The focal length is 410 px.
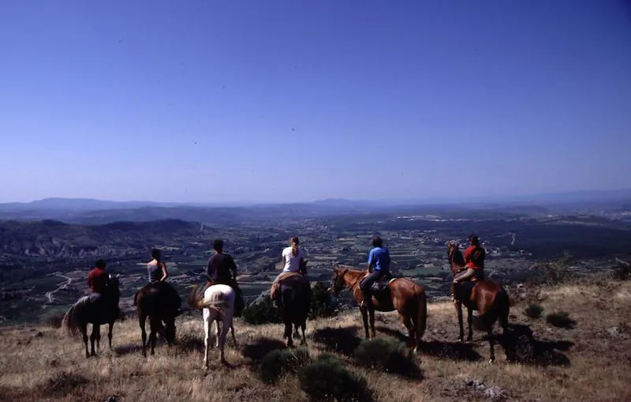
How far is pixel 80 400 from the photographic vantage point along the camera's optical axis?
642 cm

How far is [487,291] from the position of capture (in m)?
9.05

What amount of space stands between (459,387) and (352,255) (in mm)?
60136

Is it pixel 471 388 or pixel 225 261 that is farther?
pixel 225 261

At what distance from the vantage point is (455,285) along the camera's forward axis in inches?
416

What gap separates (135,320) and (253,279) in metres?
31.6

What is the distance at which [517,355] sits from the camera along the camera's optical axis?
29.5ft

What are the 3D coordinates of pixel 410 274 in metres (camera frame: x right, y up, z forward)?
(10.27, -7.93, 44.12)

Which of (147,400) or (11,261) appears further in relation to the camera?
(11,261)

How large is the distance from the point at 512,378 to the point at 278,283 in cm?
520

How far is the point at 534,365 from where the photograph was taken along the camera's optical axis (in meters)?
8.60

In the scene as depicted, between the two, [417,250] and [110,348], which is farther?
[417,250]

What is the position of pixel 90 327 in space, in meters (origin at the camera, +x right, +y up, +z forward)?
(-8.84, -4.96, 16.03)

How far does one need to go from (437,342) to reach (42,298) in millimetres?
46478

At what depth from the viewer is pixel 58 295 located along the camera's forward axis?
44.3 meters

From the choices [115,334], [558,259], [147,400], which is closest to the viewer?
[147,400]

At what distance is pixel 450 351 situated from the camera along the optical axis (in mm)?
9625

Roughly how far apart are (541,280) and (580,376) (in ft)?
44.3

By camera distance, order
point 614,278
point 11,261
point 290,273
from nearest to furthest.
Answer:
point 290,273 < point 614,278 < point 11,261

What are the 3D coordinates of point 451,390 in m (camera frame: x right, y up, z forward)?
(2.46, -3.42, 7.37)

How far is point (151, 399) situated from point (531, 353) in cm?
776

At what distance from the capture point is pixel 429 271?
157ft

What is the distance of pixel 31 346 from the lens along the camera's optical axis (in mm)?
12352
